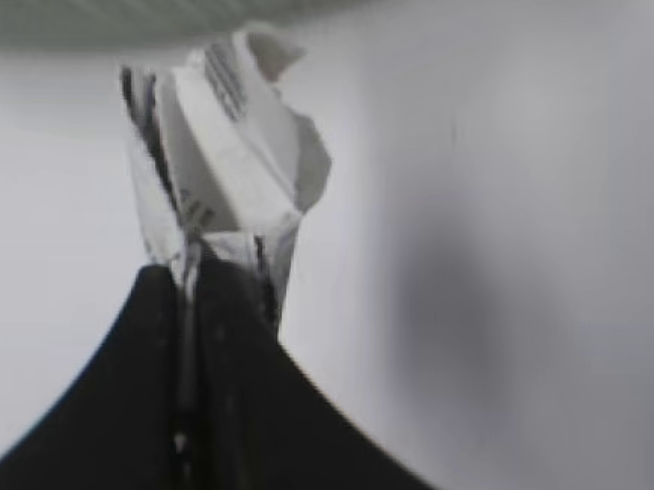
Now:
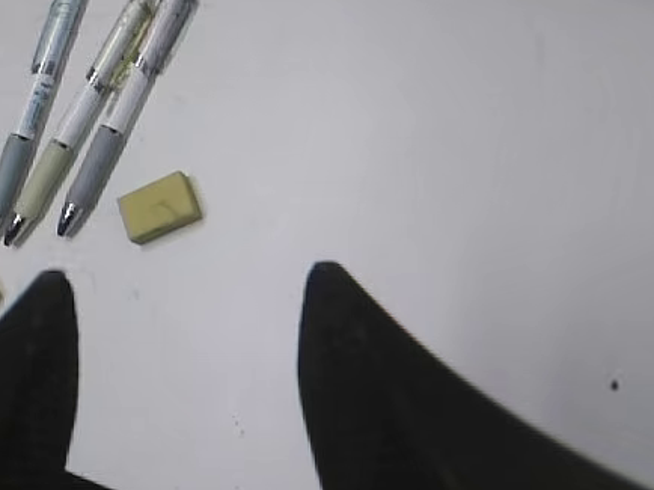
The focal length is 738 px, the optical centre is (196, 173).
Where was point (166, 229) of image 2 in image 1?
out of view
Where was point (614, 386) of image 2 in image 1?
out of view
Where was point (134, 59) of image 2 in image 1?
out of view
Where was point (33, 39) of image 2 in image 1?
out of view
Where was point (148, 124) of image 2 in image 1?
out of view
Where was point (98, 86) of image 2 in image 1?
out of view
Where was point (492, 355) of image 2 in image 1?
out of view
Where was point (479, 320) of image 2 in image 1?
out of view
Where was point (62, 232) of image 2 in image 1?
out of view
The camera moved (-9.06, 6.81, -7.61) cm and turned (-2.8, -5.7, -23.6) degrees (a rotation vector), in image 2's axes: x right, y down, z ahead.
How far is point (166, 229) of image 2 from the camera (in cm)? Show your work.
Same point in image 1: out of view, so can't triangulate
Depth ≈ 31.2 cm
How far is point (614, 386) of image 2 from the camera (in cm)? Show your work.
Same point in image 1: out of view, so can't triangulate
Depth ≈ 25.0 cm
